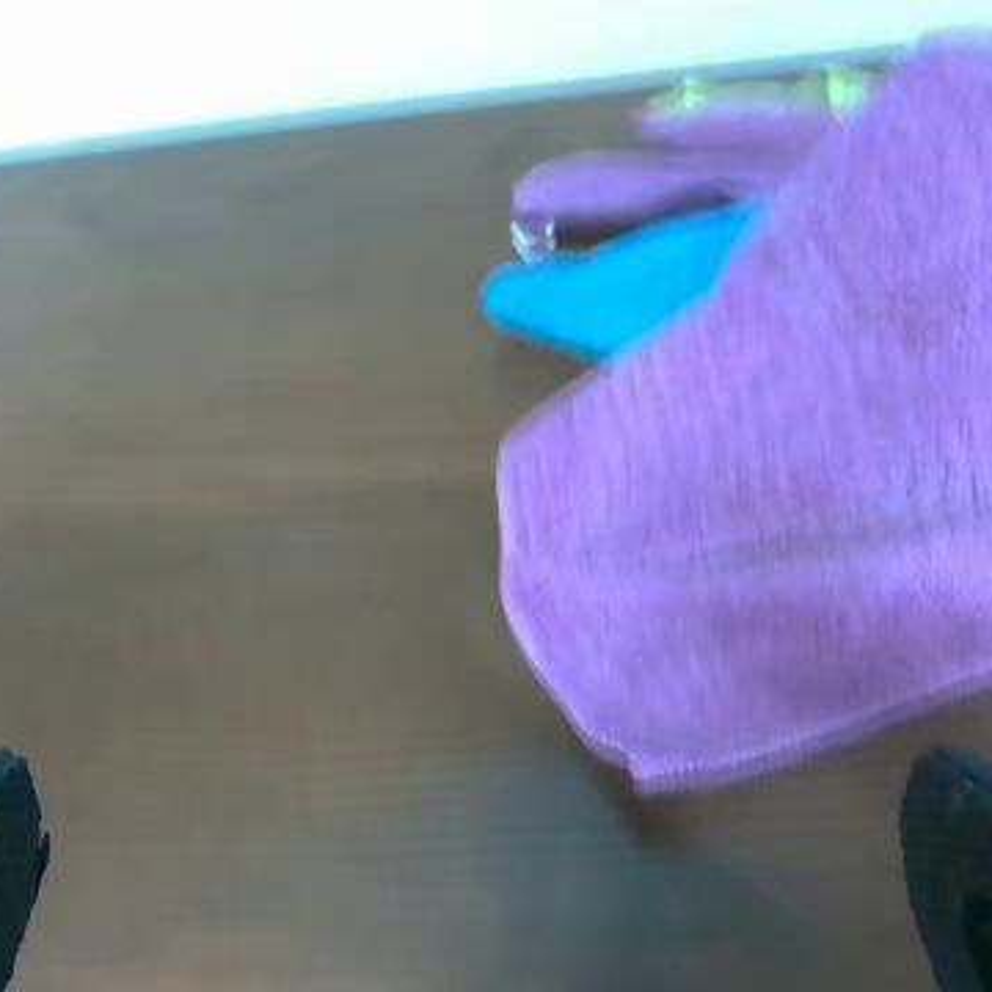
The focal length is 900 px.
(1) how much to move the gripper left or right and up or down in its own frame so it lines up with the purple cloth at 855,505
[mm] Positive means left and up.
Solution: (-110, -36)
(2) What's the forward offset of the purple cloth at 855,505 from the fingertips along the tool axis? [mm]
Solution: 154
